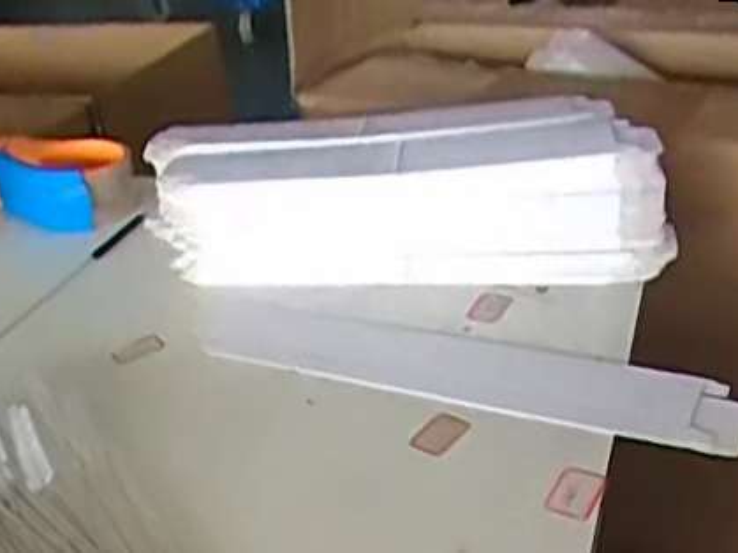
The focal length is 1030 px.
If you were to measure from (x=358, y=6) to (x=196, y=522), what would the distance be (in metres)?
0.720

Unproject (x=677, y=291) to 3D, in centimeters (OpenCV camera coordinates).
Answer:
(21.7, 1.1, 73.7)

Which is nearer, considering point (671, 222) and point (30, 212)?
point (671, 222)

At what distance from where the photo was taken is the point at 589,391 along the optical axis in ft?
1.931

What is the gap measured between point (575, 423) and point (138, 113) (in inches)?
57.89

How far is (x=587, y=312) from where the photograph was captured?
71.7 centimetres

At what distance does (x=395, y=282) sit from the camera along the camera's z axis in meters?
0.748

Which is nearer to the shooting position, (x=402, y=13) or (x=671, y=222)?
(x=671, y=222)

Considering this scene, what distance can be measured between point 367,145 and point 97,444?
314mm

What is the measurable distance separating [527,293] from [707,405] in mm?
167

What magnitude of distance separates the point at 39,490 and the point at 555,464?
0.912 feet

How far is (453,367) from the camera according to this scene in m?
0.621

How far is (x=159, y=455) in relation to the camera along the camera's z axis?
59.2cm

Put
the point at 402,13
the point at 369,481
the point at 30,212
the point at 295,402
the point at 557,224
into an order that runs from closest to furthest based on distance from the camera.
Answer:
the point at 369,481 < the point at 295,402 < the point at 557,224 < the point at 30,212 < the point at 402,13

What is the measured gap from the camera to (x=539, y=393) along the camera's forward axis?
0.594 metres

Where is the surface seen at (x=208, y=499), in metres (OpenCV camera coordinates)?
(-0.088, 0.122, 0.559)

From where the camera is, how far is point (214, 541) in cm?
53.1

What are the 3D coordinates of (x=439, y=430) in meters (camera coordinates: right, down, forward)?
(0.040, 0.087, 0.585)

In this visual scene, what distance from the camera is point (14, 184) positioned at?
35.28 inches

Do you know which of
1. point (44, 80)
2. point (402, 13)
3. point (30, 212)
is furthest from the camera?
point (44, 80)

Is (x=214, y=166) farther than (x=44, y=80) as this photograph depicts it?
No

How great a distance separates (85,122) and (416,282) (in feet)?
2.713

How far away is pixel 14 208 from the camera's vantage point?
36.02 inches
